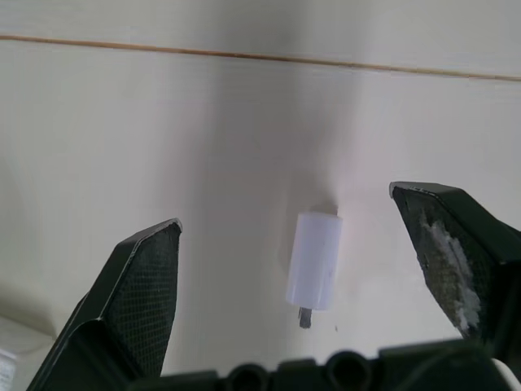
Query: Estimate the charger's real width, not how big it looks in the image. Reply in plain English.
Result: Roughly 1.0 inches.
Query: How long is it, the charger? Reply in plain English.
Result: Maybe 2.6 inches.
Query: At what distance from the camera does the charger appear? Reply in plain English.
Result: Depth: 7.3 inches.
